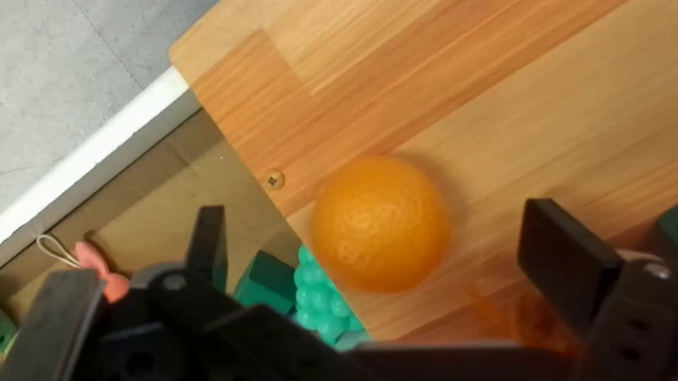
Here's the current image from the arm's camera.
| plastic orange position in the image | (380, 224) |
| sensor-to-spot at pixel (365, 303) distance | 0.20 meters |
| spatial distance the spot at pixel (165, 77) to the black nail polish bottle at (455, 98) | not found |
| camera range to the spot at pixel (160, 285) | 0.11 meters |
